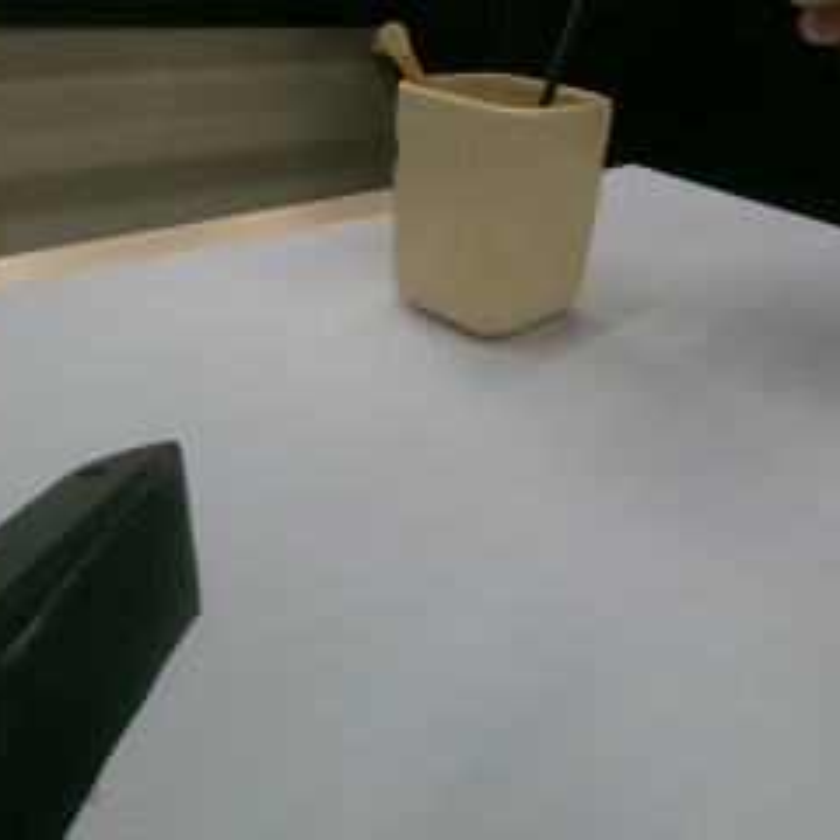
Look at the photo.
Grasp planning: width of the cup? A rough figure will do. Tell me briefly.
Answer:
Roughly 0.10 m.
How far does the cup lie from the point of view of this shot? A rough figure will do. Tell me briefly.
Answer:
0.33 m.
